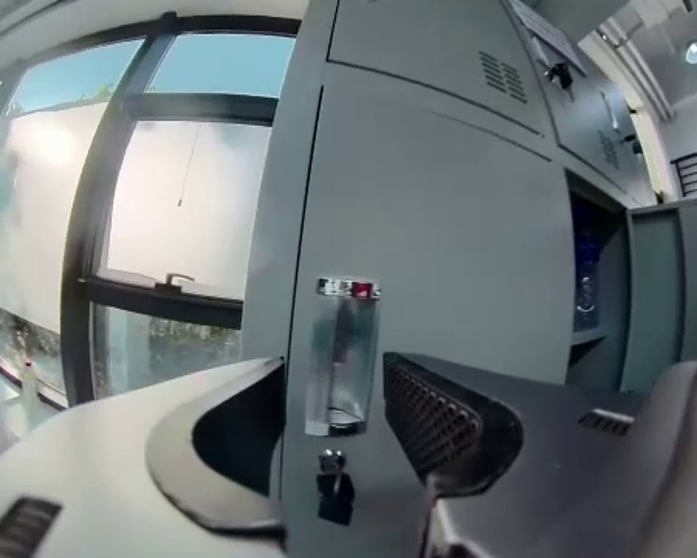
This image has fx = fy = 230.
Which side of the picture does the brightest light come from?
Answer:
The brightest light comes from the left side, through the windows.
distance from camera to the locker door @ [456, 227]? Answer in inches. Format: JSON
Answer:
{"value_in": 6.6}
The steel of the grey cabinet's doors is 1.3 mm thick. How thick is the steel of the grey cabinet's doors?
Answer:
The steel of the doors is 1.3 mm thick.
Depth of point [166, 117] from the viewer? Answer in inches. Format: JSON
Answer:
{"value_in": 27.3}
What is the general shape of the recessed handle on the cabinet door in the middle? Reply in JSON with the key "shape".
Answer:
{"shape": "rectangular"}
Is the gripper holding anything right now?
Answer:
No, the gripper's jaws are open and nothing is held between them.
